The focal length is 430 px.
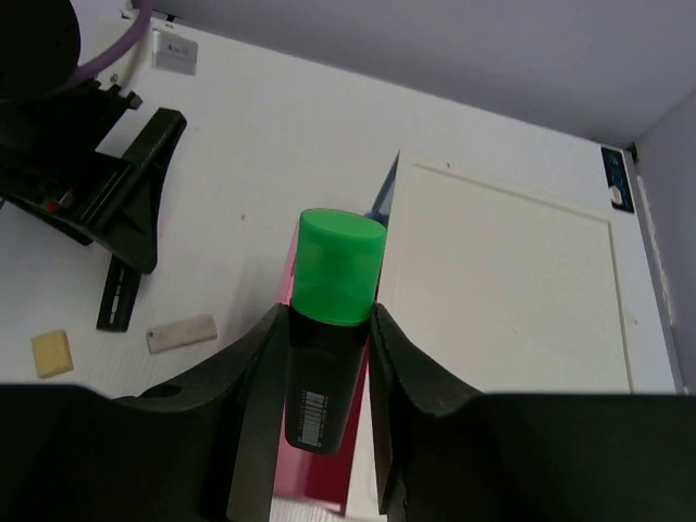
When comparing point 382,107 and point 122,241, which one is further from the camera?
point 382,107

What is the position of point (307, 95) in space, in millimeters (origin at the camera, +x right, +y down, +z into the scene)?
(-51, -213, 524)

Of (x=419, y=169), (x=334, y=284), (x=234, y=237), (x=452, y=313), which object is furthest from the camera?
(x=234, y=237)

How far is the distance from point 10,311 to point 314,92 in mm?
392

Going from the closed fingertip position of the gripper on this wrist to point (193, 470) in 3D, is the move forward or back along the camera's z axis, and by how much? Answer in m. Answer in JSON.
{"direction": "back", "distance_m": 0.102}

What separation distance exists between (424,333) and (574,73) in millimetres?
517

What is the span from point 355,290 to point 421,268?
14.4 centimetres

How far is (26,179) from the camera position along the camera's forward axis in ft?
0.842

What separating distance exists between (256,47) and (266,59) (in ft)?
0.083

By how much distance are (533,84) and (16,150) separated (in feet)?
1.975

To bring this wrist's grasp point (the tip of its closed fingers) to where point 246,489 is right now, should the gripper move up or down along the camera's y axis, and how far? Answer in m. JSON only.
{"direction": "down", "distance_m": 0.019}

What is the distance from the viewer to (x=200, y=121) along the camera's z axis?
47.1cm

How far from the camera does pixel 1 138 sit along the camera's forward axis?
0.245m

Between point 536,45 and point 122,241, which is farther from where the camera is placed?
point 536,45

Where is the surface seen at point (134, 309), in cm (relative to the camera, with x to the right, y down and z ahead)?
(-18.7, 3.6, 36.9)

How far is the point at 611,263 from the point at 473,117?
33.7 cm

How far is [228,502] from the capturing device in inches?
2.42

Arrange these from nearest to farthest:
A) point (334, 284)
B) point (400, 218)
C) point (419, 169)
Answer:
1. point (334, 284)
2. point (400, 218)
3. point (419, 169)

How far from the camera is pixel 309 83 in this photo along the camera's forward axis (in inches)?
21.01

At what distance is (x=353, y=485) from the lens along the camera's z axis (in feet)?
0.647

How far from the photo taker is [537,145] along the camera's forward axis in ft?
1.897

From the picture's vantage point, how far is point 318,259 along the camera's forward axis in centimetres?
12.2

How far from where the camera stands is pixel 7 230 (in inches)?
14.71

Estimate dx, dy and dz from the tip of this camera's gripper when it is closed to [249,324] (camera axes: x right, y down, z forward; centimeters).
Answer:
(-8.3, 3.5, 23.7)

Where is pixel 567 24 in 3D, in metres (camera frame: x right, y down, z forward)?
(0.269, -0.299, 0.517)

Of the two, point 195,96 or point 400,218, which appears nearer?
point 400,218

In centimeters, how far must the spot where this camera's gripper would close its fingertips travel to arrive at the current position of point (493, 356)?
13.8
